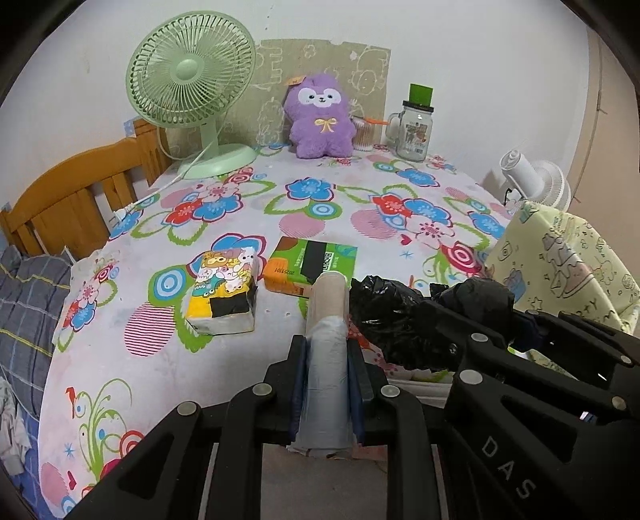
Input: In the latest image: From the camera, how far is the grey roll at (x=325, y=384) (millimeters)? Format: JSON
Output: {"result_mm": 96}
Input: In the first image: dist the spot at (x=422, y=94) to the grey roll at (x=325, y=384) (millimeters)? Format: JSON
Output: {"result_mm": 576}
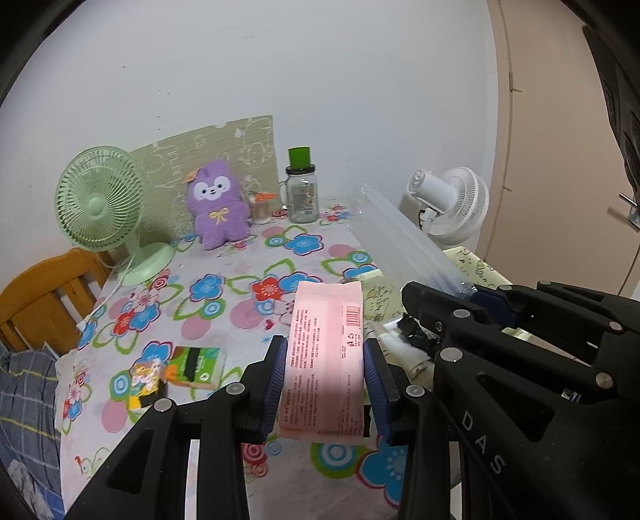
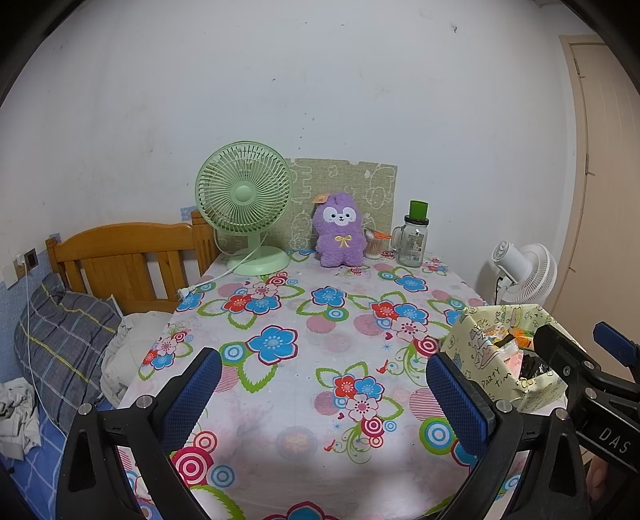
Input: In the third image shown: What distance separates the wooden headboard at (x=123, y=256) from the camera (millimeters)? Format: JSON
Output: {"result_mm": 685}
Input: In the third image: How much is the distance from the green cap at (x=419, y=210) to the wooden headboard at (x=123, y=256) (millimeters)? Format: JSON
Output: {"result_mm": 1005}
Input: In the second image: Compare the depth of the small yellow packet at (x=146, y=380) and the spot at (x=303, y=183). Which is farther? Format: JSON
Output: {"result": "spot at (x=303, y=183)"}
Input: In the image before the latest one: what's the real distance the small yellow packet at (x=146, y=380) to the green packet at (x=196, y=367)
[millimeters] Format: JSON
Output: {"result_mm": 80}
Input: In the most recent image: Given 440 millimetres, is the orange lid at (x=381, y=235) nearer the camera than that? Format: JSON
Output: {"result": false}
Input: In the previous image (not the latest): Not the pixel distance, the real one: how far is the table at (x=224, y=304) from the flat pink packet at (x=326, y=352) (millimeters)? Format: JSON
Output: {"result_mm": 315}
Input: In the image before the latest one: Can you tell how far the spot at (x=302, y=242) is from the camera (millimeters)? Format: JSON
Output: {"result_mm": 534}
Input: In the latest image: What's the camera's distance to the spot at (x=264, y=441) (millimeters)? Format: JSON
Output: {"result_mm": 233}
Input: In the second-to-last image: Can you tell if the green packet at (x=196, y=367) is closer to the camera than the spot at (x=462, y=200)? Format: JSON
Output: {"result": true}
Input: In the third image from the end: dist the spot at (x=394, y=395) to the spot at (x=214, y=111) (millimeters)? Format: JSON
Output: {"result_mm": 448}
